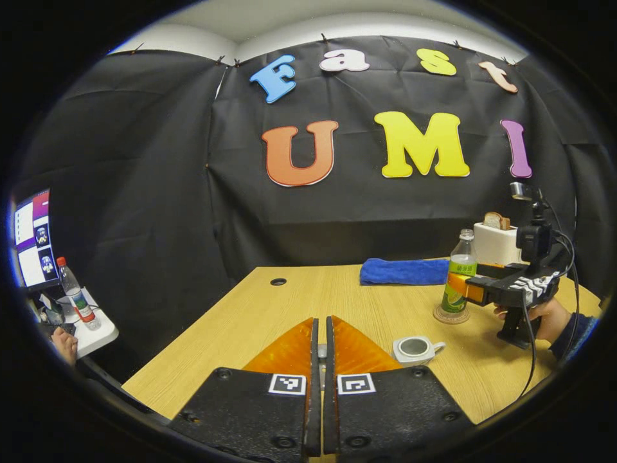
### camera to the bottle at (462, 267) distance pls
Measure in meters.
about 0.296 m

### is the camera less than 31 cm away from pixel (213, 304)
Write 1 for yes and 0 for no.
0

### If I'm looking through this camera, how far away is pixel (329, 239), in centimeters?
about 72.1 cm

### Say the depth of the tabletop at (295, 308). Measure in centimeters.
about 46.2 cm

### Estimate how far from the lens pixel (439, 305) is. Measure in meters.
about 0.377 m

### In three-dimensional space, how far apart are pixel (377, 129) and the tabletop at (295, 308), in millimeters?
about 712 mm

